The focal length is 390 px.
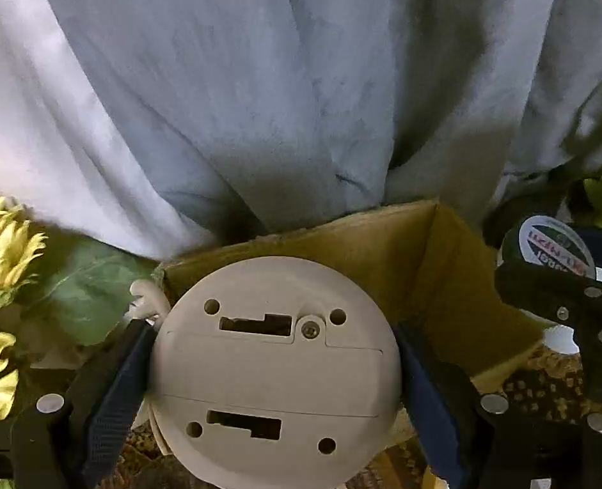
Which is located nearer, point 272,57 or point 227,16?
point 227,16

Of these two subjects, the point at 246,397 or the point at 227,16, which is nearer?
the point at 246,397

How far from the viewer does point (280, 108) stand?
21.2cm

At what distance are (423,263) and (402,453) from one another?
7.06 inches

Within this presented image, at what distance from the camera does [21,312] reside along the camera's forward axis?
0.204m

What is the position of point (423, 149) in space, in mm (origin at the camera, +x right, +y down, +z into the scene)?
(93, -70, 280)

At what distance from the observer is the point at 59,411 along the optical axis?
0.064 m

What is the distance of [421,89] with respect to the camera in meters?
0.266

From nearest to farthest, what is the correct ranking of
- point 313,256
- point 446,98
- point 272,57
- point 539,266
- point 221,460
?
point 221,460 → point 539,266 → point 272,57 → point 446,98 → point 313,256

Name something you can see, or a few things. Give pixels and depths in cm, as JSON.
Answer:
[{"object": "cardboard box", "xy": [404, 250], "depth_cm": 34.4}]

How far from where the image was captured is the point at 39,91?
203mm

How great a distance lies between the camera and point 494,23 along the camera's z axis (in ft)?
0.605

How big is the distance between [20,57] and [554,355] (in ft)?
1.831

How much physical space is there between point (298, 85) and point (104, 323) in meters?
0.192

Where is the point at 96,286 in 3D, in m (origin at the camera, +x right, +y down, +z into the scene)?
(-0.138, 0.030, 0.240)

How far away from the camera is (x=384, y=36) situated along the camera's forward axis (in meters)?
0.220

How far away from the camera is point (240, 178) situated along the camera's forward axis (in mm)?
262

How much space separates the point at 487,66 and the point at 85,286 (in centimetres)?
29.5
